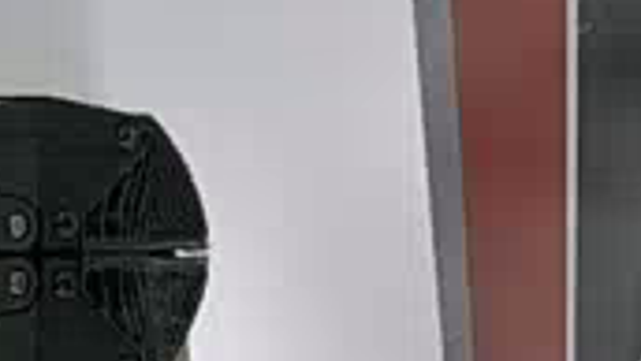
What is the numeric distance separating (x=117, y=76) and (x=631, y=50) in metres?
3.609

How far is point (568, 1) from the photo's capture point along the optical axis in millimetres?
2798

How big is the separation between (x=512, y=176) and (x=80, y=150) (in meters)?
2.407

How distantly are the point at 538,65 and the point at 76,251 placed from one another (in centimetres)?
253.4

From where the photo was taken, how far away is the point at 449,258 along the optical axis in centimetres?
228.5

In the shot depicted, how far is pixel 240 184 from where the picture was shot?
0.349 m

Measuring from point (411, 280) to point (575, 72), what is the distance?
2.693 meters

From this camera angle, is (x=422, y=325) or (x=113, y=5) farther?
(x=422, y=325)

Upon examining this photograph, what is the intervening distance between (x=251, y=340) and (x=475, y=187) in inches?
81.28

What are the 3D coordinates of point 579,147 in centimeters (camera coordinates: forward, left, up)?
(309.3, -102.0, 13.8)

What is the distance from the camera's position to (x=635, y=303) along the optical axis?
166.01 inches

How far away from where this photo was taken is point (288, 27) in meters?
0.361

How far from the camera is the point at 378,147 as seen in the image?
1.391 ft

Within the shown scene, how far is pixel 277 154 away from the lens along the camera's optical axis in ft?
1.197

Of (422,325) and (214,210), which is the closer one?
(214,210)

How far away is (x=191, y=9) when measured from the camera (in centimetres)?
32.0

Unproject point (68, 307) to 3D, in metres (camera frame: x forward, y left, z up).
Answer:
(0.289, 0.083, -0.043)

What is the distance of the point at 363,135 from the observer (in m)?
0.411

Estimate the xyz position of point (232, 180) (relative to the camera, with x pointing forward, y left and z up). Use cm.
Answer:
(34.5, 3.4, -0.1)

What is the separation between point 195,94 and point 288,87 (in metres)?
0.053
